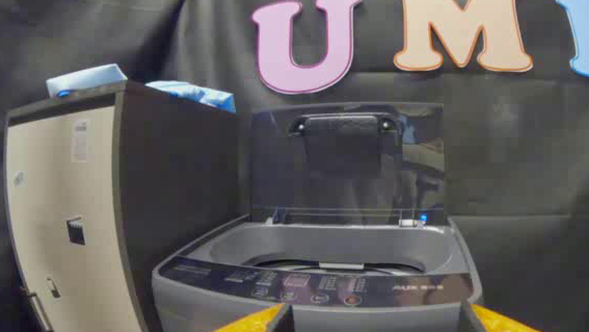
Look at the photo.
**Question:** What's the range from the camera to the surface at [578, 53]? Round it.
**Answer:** About 21 in.

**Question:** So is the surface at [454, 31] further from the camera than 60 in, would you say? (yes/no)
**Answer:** No.

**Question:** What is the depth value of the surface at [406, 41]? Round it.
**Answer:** About 26 in.

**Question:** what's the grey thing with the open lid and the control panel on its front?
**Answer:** a top-loading washing machine

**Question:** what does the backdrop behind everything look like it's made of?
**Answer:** it looks like dark fabric, with some creases and folds in it.

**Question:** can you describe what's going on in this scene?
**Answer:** a grey top-loading washing machine stands with its lid up in front of a dark backdrop with big pastel letters on it. to its left is a cabinet with a light front and dark side, with some light blue items on top. two yellow and black gripper tips poke in at the bottom of the view.

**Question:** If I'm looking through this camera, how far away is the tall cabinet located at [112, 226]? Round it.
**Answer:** About 13 in.

